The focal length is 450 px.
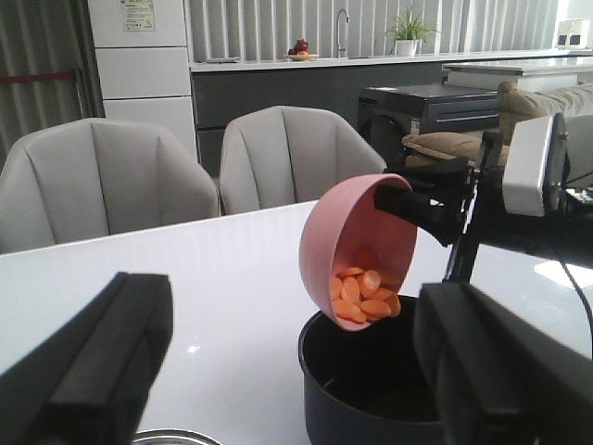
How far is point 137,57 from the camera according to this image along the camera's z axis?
2.943m

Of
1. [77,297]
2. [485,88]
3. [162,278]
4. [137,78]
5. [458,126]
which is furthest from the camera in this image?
[137,78]

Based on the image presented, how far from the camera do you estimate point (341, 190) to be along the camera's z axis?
0.362 metres

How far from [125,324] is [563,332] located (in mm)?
594

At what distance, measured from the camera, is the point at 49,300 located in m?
0.638

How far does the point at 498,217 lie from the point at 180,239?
60.1 centimetres

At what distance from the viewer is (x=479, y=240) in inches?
14.11

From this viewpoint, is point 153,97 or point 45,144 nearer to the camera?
point 45,144

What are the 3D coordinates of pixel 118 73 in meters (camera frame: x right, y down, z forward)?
(-1.154, -0.826, 2.949)

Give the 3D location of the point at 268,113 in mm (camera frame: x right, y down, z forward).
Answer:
(-83, -251, 1293)

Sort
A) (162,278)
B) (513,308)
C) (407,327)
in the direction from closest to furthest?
(162,278) < (407,327) < (513,308)

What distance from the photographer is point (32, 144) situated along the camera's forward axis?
102.1 cm

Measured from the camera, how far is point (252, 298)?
63.2 centimetres

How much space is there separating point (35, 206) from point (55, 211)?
47 mm

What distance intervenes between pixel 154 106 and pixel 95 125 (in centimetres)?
207.4

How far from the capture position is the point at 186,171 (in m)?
1.105

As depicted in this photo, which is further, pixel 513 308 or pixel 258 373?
pixel 513 308

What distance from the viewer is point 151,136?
3.703 ft

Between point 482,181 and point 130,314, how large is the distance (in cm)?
31.8

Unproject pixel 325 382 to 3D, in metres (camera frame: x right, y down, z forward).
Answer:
(0.028, 0.180, 0.455)

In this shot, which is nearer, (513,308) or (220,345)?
(220,345)

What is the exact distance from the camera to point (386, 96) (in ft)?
7.537

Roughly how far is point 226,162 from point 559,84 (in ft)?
6.190
